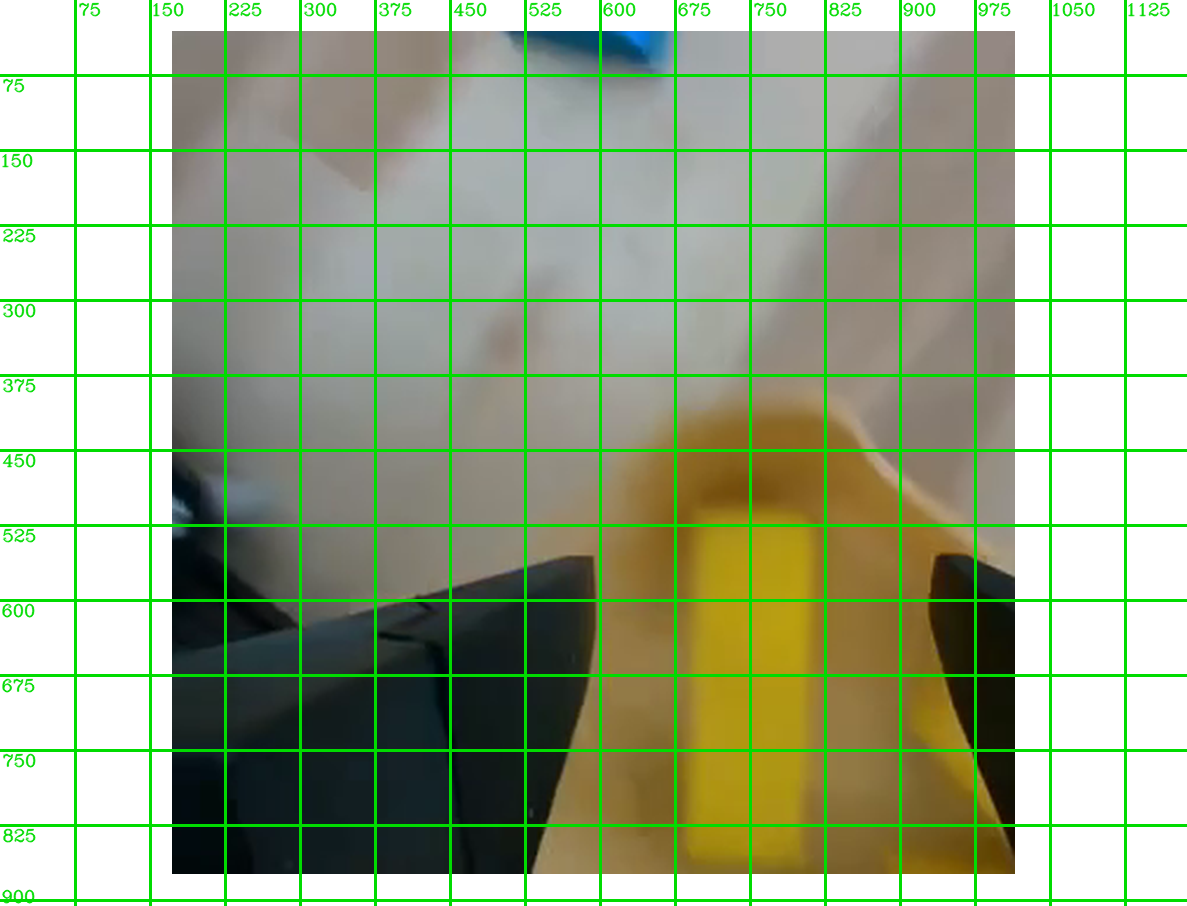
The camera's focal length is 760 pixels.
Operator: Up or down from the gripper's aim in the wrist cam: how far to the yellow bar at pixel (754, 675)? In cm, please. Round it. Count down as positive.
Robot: 4
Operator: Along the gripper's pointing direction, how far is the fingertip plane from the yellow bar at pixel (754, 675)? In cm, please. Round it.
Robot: 4
